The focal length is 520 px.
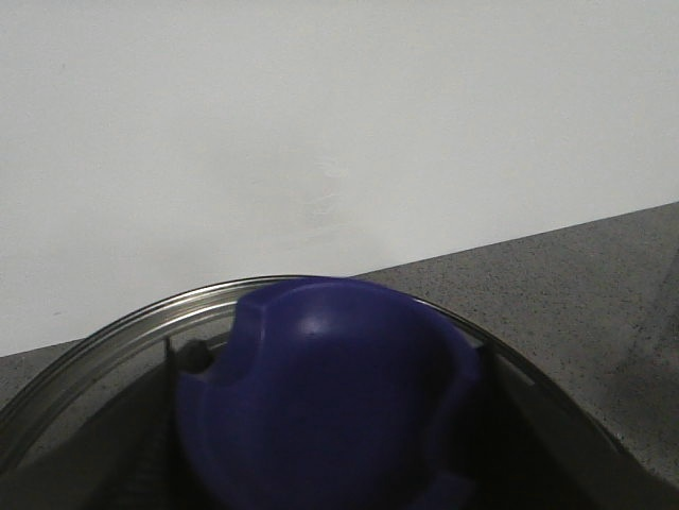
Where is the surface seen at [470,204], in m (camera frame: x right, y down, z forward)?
(0.116, -0.026, 0.467)

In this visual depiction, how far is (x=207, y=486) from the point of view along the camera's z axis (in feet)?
0.270

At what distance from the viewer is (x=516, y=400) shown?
89 millimetres

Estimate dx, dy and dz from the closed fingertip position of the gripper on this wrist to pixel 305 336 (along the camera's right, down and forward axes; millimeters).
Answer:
(-7, -10, 0)

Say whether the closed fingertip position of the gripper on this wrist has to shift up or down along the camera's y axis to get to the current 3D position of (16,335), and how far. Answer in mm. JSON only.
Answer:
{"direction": "down", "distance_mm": 33}

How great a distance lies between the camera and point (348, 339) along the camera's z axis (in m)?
0.119

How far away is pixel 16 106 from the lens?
0.911 feet

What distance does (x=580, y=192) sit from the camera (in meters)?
0.527

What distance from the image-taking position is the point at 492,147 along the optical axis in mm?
441

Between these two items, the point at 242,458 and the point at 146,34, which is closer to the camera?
the point at 242,458

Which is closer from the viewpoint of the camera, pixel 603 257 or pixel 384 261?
pixel 384 261

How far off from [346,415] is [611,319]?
0.391 m

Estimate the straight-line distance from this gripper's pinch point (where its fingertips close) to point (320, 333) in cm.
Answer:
1.2

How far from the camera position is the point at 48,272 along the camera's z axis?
332 millimetres

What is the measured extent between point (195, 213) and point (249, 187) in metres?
0.040

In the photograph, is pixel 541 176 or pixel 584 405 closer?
pixel 584 405

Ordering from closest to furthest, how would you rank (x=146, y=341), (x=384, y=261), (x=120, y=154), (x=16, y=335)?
(x=146, y=341)
(x=120, y=154)
(x=16, y=335)
(x=384, y=261)

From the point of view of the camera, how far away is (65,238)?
325 mm

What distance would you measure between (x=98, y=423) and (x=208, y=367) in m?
0.029

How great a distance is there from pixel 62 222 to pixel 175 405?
27.1 cm

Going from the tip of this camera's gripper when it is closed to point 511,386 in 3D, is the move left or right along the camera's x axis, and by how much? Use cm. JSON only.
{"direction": "right", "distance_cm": 3.1}

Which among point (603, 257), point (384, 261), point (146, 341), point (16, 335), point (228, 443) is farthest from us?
point (603, 257)

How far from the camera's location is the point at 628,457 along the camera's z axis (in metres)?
0.078

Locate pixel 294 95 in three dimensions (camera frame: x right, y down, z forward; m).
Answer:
(-0.030, -0.090, 0.341)

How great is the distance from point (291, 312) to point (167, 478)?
0.041 metres

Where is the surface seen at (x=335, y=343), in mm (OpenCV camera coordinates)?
(-1, 25, 118)

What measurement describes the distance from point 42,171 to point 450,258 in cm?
33.5
